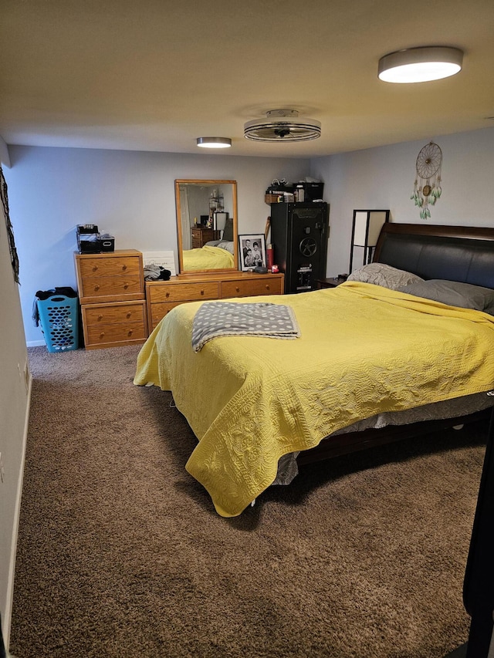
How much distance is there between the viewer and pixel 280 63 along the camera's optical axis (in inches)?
70.5

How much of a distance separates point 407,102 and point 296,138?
80cm

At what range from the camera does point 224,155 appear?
5211 millimetres

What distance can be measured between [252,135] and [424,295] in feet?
5.89

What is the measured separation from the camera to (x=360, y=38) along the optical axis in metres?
1.53

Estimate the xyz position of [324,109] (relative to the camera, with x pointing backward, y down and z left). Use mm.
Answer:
(-2695, -1354, -479)

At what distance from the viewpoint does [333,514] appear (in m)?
2.20

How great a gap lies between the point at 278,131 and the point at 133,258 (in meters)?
2.29

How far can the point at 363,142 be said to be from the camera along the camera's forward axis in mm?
4172

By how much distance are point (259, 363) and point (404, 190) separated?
118 inches

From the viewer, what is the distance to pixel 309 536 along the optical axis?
2.05m

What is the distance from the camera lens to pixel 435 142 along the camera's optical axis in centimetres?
389

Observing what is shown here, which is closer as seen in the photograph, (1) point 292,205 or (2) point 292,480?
(2) point 292,480

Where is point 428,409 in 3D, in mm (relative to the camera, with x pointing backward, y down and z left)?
(-2660, 489, -1103)

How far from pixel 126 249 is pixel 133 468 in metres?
3.09

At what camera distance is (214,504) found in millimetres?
2215

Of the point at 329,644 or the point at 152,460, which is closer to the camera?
the point at 329,644

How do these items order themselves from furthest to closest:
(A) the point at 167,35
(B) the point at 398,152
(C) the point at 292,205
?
(C) the point at 292,205 → (B) the point at 398,152 → (A) the point at 167,35

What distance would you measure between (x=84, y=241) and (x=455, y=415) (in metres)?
3.71

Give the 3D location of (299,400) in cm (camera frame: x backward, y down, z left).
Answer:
(-216, 36, -26)

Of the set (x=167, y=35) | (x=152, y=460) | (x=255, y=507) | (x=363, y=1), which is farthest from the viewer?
(x=152, y=460)

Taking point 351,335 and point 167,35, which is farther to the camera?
point 351,335

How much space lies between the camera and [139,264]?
466 cm
